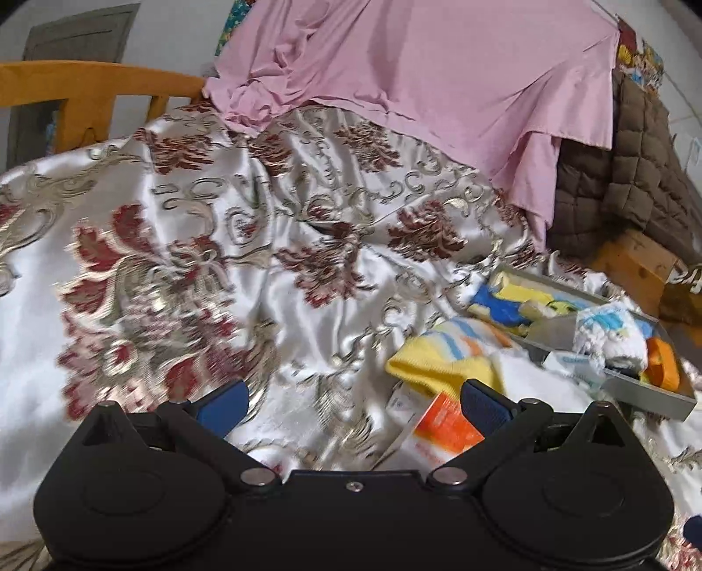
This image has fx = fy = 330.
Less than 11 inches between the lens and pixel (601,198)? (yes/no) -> no
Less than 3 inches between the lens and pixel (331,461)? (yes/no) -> no
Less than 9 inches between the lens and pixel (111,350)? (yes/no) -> yes
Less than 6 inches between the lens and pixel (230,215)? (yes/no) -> no
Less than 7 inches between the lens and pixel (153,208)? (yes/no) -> no
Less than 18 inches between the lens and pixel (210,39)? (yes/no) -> no
